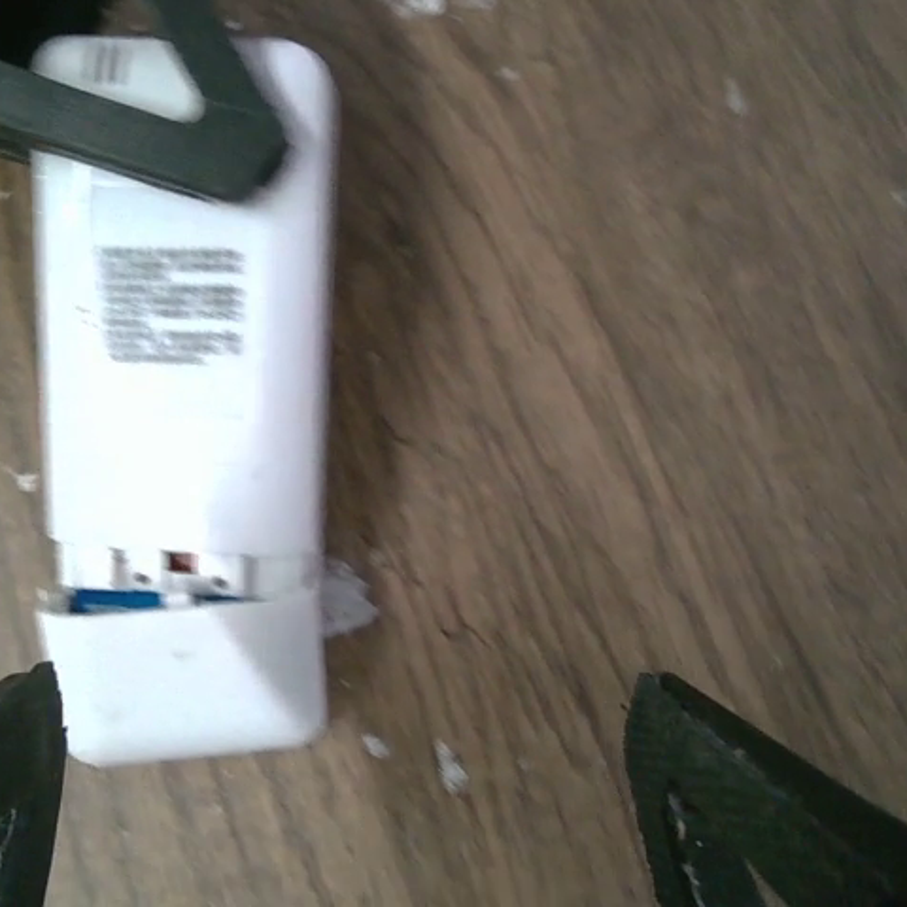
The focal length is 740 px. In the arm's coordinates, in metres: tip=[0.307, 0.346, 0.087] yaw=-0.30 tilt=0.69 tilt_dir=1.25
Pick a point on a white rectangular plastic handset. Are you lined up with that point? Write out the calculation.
White rectangular plastic handset: at (186, 307)
Where the gripper would land, going straight down: (367, 687)
Gap right in the picture ≈ -0.034 m
Gap up in the picture ≈ 0.068 m
Picture right, in the arm's axes = (cos(yaw), sin(yaw)) = (cos(-0.30), sin(-0.30)) = (0.955, -0.296)
Picture up, in the arm's axes = (-sin(yaw), cos(yaw)) = (0.296, 0.955)
Move = gap right × picture right + gap up × picture up = -0.034 × (0.955, -0.296) + 0.068 × (0.296, 0.955) = (-0.012, 0.075) m
Target = tip + move = (0.307, 0.346) + (-0.012, 0.075) = (0.295, 0.421) m
Distance to move = √((-0.012)² + 0.075²) = 0.076 m
Lined up (within 0.02 m)? 0.076 ≥ 0.02, so no
